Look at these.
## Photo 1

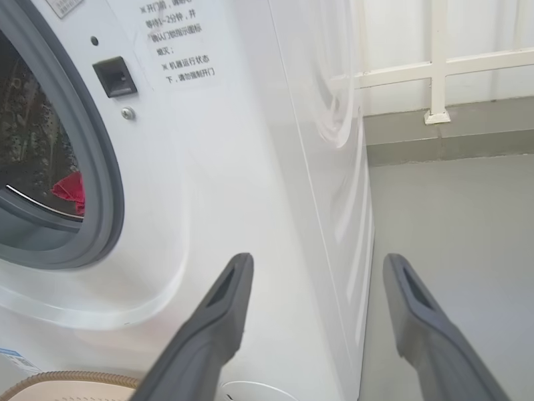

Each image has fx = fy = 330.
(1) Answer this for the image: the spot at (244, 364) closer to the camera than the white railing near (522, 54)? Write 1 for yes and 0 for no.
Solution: 1
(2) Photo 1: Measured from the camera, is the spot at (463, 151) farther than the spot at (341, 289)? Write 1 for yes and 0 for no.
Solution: 1
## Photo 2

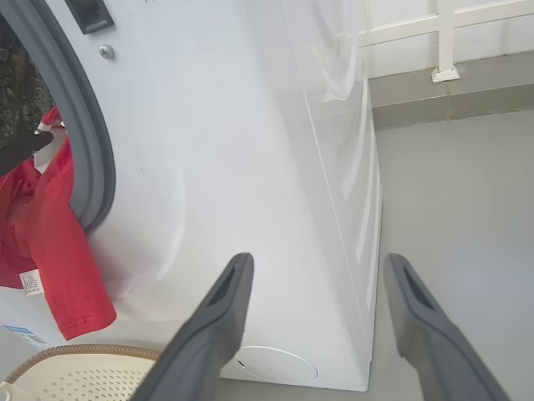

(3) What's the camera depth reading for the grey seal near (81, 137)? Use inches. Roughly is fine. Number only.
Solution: 10
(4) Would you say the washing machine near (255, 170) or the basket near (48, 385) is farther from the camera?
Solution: basket
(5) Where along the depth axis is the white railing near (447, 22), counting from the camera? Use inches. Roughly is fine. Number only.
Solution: 29
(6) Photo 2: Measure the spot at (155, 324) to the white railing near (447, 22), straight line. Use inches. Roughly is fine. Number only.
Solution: 34
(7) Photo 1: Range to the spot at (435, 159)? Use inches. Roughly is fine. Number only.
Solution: 32
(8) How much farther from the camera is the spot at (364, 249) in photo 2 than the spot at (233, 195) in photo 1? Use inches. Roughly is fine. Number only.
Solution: 7
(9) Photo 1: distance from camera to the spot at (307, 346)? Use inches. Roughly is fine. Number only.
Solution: 11
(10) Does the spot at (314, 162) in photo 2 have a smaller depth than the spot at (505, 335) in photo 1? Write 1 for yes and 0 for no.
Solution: 1
